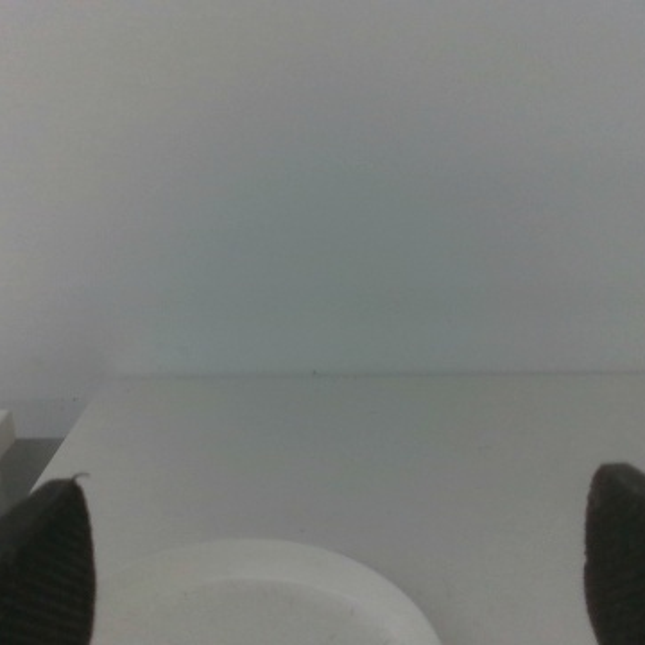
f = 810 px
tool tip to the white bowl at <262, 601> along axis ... 23.2 centimeters
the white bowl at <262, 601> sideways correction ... left by 2.9 centimeters
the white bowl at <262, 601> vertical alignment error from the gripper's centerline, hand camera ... down by 20.5 centimeters
